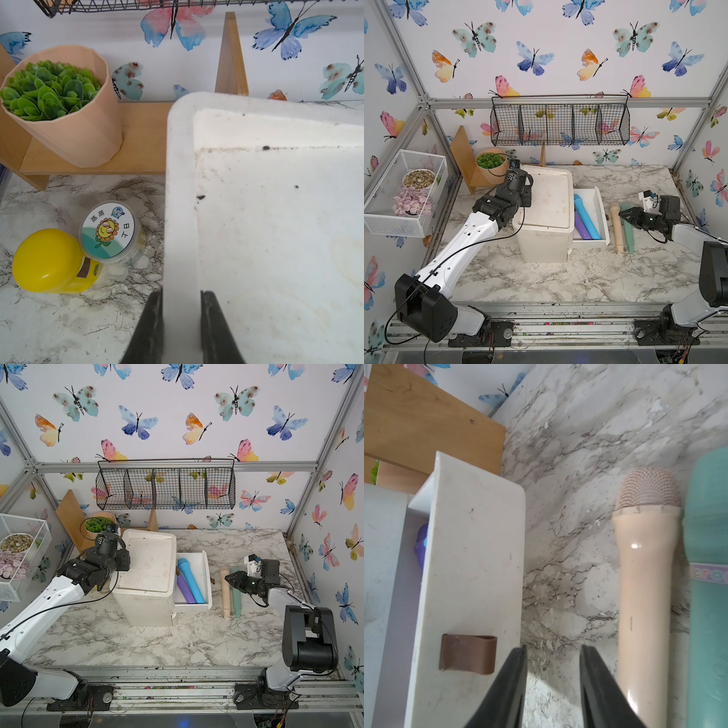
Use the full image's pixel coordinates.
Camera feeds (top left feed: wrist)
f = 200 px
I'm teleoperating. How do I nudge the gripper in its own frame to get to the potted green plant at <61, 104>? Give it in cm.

Left: 13.7 centimeters / up: 5.9 centimeters / forward: 19.2 centimeters

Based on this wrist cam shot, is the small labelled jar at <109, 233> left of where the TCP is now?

Yes

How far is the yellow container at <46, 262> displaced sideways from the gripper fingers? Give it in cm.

Left: 15.7 centimeters

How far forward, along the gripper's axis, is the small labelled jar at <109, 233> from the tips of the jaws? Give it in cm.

About 16.1 centimeters

